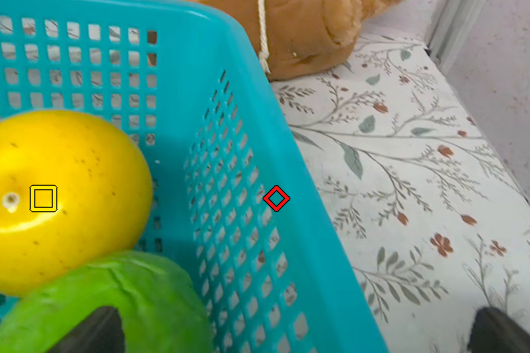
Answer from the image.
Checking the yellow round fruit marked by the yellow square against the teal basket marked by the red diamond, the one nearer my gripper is the teal basket.
